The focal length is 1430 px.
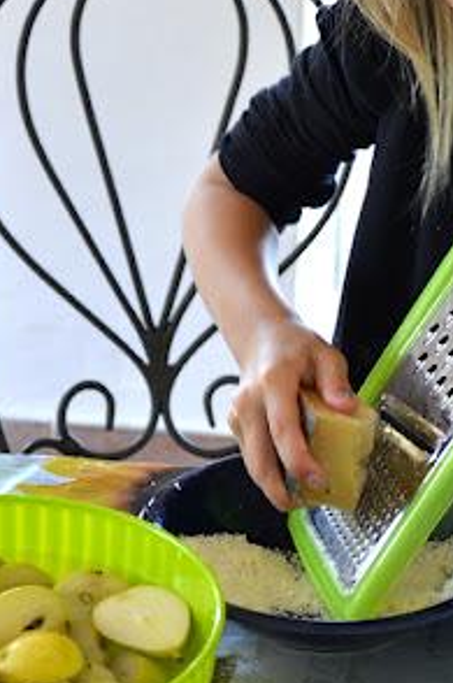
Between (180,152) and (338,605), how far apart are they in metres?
1.31

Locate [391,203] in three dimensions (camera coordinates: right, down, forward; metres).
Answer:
(0.13, -0.11, 1.11)

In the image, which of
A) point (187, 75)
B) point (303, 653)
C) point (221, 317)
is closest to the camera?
point (303, 653)

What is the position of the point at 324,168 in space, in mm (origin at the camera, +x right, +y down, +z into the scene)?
(79, -140, 1156)

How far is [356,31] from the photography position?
1.09m

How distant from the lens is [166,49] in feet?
6.30

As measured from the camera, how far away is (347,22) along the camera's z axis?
109cm

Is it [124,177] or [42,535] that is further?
[124,177]

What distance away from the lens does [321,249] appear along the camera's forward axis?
76.8 inches

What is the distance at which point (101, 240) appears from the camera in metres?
2.04

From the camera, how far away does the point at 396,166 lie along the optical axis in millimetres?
1101

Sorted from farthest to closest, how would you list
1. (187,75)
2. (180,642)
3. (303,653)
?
(187,75) → (303,653) → (180,642)

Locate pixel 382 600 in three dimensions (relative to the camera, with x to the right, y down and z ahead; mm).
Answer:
(76, 126, 709)

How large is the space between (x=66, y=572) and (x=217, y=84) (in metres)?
1.30

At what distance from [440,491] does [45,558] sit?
20 cm

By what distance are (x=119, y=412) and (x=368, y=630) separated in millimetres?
1503

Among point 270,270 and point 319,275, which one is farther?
point 319,275

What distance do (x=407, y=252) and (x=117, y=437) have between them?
3.64 feet

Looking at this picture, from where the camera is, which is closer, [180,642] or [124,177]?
[180,642]

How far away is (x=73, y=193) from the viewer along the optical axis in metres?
2.04

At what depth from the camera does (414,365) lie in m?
0.79

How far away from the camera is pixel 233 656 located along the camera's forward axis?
2.38 feet

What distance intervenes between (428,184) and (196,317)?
966 millimetres
